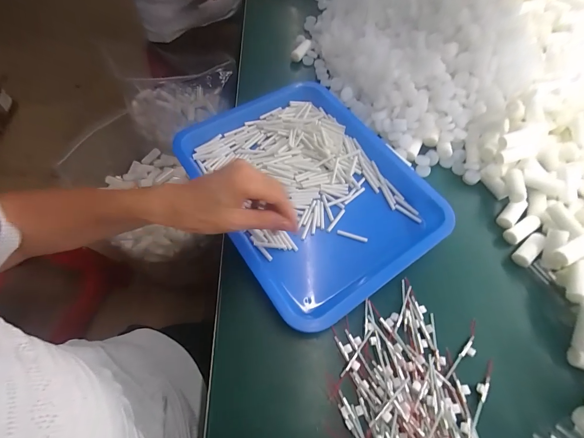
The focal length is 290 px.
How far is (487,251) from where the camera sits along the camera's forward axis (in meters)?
0.406

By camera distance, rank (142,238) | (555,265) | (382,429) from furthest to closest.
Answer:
(142,238) > (555,265) > (382,429)

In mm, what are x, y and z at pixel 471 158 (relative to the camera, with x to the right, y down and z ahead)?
(273, -92, 443)

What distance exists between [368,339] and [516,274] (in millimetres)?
233

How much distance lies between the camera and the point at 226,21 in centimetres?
88.8

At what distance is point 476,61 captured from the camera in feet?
1.502

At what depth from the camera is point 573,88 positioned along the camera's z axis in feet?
1.609

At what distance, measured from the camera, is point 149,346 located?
0.416 m

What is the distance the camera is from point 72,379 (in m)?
0.215

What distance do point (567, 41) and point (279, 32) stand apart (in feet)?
2.100

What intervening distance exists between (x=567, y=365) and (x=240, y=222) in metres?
0.398

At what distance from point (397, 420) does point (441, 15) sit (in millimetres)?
598

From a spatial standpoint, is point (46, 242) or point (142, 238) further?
point (142, 238)

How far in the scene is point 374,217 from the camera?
402 millimetres

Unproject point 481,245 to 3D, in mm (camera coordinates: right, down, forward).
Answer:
(268, 37, 411)

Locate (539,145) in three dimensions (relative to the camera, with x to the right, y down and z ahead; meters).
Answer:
(0.365, -0.109, 0.430)

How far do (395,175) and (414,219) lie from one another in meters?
0.070

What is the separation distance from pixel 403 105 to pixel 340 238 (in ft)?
0.786

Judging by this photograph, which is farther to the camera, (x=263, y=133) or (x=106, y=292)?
(x=106, y=292)

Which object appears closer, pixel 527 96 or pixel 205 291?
pixel 527 96

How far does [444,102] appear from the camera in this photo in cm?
45.1

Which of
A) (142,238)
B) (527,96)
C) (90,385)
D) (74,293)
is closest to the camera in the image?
(90,385)

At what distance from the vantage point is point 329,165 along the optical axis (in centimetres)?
42.0
